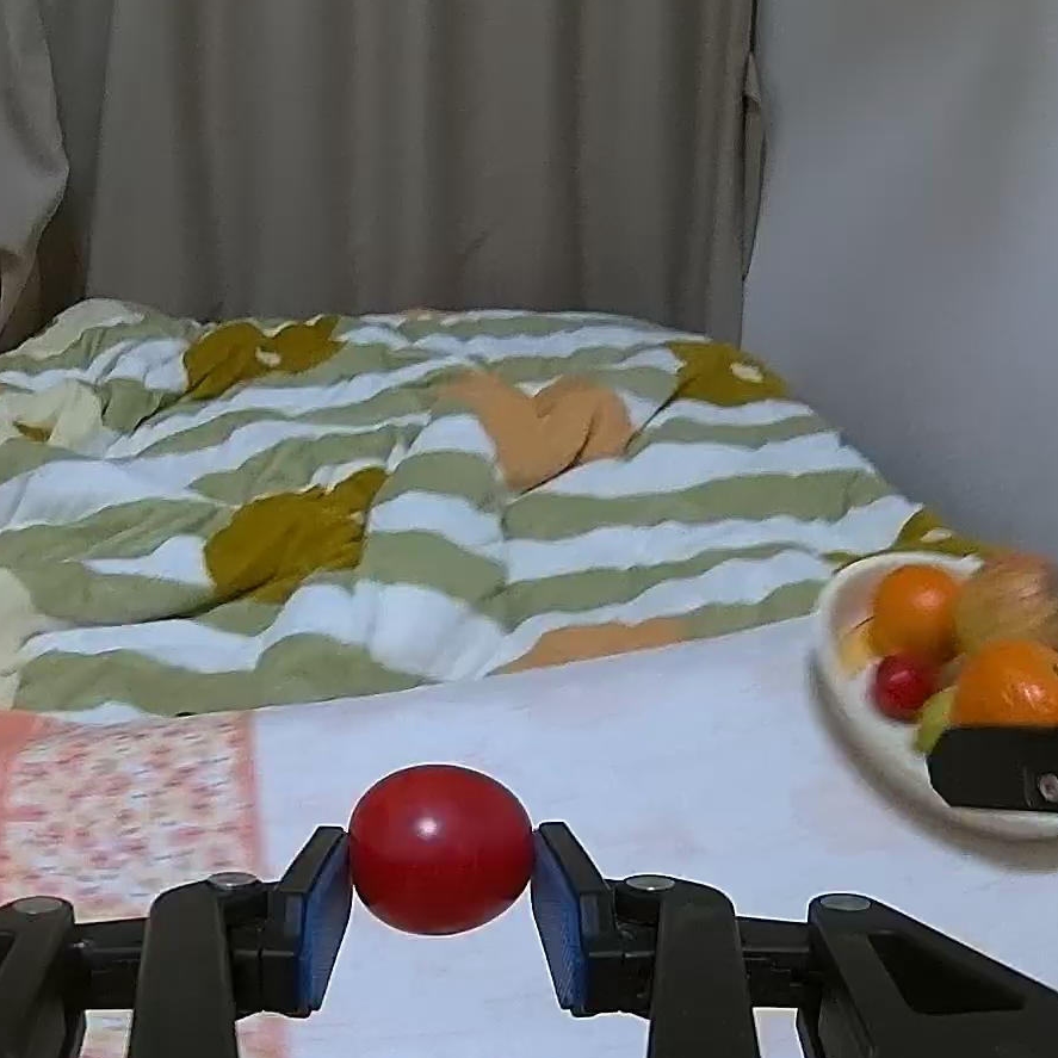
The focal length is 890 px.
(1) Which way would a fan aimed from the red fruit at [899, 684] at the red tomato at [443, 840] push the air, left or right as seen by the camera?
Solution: left
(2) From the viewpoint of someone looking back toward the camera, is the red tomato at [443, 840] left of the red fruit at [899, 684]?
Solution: no
